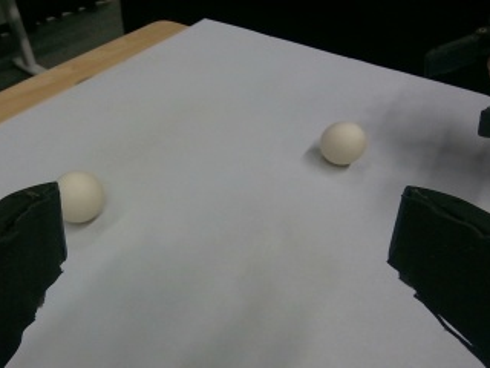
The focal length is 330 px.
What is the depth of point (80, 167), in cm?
31.1
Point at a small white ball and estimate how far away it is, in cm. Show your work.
Position in the image: (80, 186)
Opposite edges: (78, 172), (86, 220)
Span in the image = √((86 - 78)² + (220 - 172)²) = 49 px
Actual span ≈ 3.7 cm
Distance from the camera = focal length × actual span / span in the image = 330 × 3.7 / 49 = 24.9 cm
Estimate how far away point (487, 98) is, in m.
0.412
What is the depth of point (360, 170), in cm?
31.5
